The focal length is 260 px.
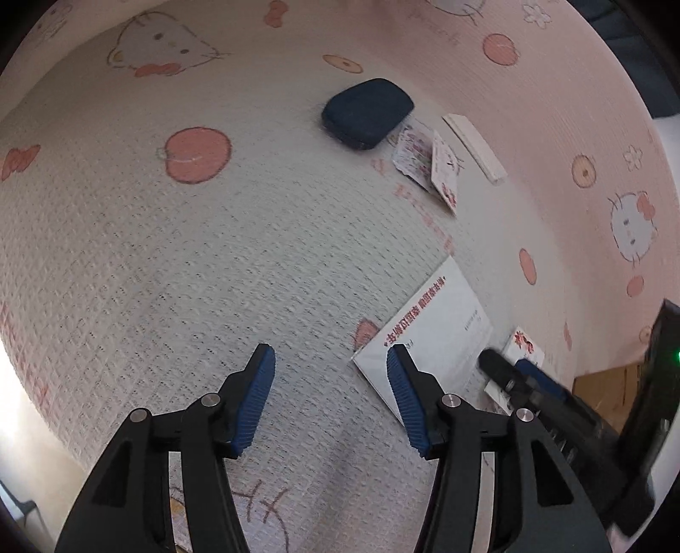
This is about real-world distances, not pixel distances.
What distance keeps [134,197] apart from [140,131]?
0.219ft

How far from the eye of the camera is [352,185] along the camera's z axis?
200mm

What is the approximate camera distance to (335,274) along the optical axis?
0.168 m

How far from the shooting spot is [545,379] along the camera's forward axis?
0.495ft

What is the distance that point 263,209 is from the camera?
6.28 inches

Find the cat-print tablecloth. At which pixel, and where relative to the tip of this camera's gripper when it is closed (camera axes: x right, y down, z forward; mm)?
[213, 255], offset (-69, -50, 6)

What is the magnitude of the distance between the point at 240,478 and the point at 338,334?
104mm

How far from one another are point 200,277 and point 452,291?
19.7cm

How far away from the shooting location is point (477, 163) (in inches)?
13.03

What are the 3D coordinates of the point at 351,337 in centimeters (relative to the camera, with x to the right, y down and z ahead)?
(1.0, 3.4, 16.0)

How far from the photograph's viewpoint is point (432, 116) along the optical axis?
319 mm

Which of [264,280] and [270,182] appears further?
[270,182]

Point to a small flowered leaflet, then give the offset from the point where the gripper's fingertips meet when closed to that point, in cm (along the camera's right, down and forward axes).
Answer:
(525, 345), offset (21.1, 3.4, 9.8)

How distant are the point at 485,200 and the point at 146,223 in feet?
1.214

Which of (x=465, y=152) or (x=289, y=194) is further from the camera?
(x=465, y=152)

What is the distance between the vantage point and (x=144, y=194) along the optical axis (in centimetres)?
12.5

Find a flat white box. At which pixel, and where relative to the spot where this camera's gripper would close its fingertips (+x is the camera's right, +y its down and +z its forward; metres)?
(474, 147), offset (0.217, -0.247, 0.196)

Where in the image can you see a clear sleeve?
(429,328)

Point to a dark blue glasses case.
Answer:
[368,113]

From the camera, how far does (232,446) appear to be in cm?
6.2

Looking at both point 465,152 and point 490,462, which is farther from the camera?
point 465,152

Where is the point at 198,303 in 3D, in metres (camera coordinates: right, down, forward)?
(-0.073, 0.010, 0.126)
